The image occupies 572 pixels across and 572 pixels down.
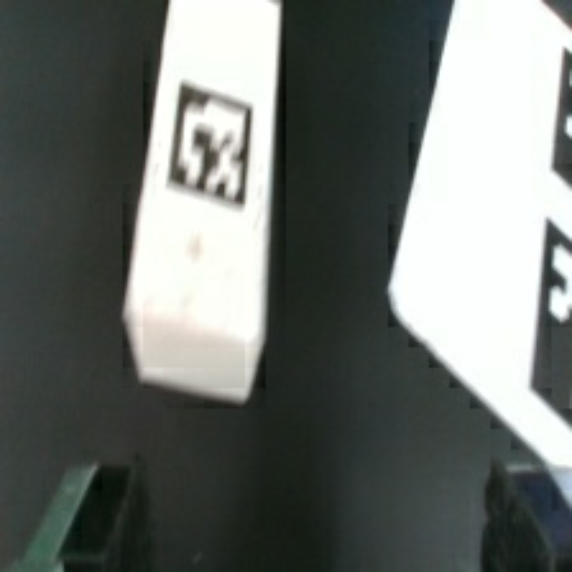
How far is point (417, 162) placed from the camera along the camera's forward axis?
15.8 cm

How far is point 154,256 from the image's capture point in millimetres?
91

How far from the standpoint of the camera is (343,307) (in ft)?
0.447

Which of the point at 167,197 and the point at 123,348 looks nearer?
the point at 167,197

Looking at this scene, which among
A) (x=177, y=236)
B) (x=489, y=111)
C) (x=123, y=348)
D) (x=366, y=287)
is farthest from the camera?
(x=489, y=111)

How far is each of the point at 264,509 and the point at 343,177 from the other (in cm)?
7.2

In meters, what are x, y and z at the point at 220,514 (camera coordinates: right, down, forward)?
(-0.019, 0.037, 0.113)

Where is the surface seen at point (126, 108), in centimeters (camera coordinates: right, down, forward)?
(-5.4, -3.2, 13.3)

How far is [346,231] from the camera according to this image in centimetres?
14.3

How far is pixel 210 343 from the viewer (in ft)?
0.312

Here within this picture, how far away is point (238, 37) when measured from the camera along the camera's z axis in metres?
0.109

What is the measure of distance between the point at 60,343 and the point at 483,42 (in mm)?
180

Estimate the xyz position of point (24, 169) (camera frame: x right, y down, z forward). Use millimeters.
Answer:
(-80, -19, 121)

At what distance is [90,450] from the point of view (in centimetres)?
11.0

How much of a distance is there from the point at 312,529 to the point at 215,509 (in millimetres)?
28

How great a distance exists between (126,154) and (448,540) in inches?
4.83

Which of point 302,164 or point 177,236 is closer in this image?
point 177,236

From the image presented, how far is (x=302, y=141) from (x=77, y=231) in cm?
7.6

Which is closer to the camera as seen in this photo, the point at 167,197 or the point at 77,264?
the point at 167,197

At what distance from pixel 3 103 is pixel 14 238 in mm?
27

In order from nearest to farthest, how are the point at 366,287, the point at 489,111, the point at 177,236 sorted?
the point at 177,236 < the point at 366,287 < the point at 489,111

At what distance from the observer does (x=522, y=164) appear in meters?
0.170

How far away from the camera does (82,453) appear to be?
109mm
